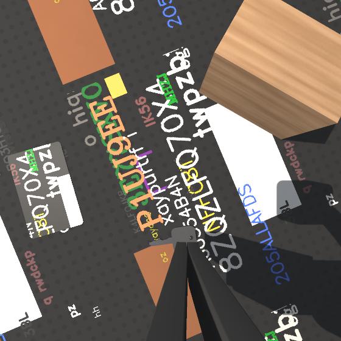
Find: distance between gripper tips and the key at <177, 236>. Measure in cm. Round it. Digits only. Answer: 5
